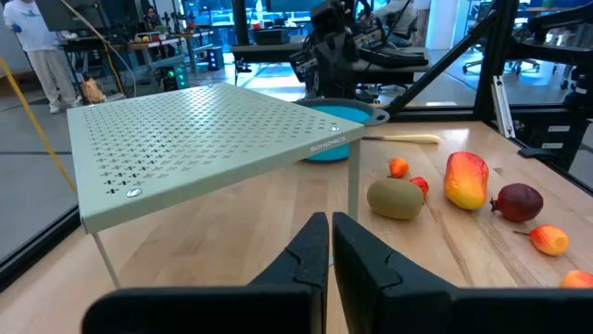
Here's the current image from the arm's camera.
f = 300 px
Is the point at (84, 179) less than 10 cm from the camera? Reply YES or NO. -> NO
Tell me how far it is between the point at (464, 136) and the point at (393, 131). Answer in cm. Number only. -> 15.0
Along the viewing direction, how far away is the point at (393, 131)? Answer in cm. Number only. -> 69.9
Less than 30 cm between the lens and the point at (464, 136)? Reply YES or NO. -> NO
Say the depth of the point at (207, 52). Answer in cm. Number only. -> 497.5
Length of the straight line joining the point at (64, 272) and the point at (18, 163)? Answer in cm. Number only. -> 348.0
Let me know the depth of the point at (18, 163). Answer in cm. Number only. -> 284.2
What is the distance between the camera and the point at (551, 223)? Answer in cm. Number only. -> 37.5
